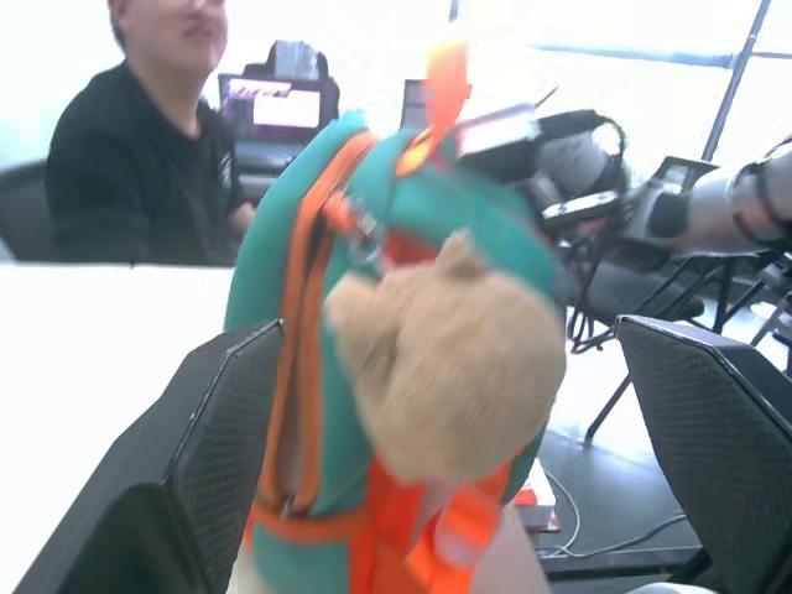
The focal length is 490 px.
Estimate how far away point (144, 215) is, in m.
0.858
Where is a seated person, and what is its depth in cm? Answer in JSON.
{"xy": [150, 149], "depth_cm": 85.3}
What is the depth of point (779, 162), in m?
0.299
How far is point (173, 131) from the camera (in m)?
0.882
